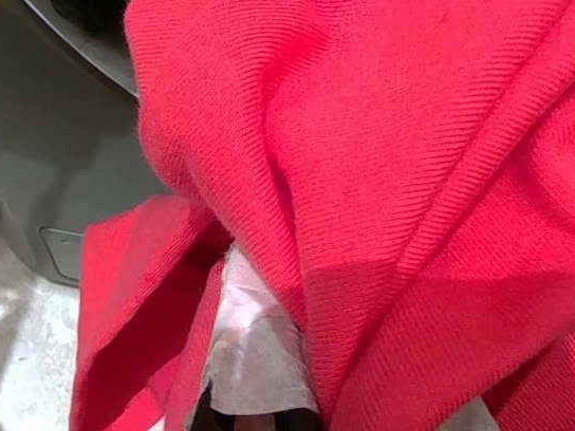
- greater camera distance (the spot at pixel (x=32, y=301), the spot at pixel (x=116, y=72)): The spot at pixel (x=32, y=301).
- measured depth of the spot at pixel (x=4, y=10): 386 millimeters.
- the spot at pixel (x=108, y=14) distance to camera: 373 millimeters.
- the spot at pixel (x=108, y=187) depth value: 537 millimeters.
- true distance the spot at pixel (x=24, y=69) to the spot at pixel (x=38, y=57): 18 millimeters.
